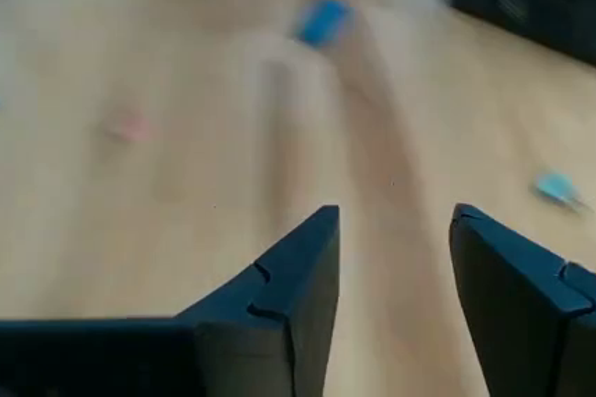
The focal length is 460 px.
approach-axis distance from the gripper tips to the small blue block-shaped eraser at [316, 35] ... 25 cm
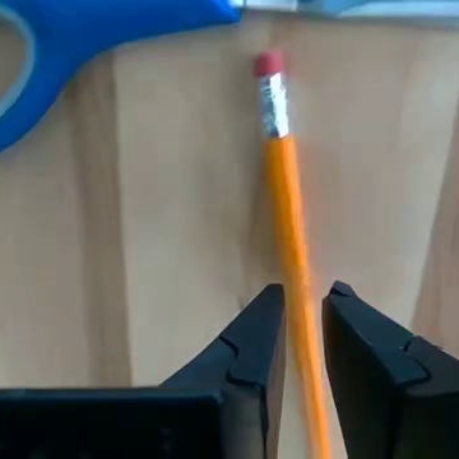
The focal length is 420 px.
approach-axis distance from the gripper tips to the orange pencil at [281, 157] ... 1 cm
